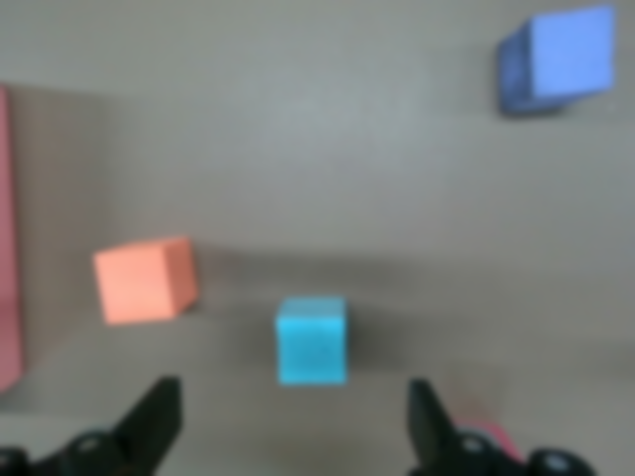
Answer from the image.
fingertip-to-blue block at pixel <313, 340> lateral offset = 0.4 cm right
